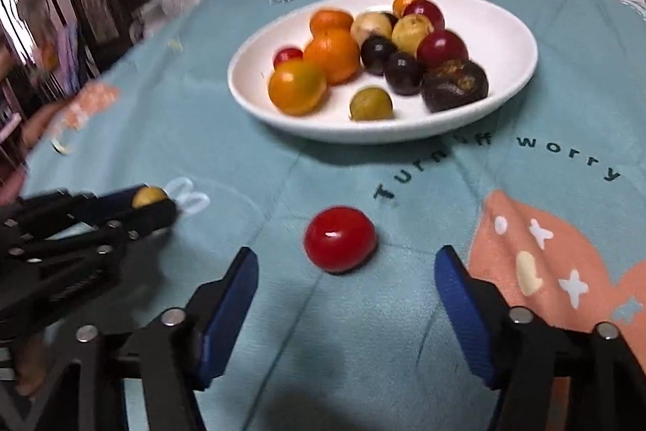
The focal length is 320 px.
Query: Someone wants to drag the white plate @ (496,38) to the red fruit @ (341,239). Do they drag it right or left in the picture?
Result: Left.
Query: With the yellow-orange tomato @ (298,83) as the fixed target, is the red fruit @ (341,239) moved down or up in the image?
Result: Up.
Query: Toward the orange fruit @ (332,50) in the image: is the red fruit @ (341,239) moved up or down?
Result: Up.
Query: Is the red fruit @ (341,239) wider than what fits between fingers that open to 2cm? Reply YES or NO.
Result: YES.
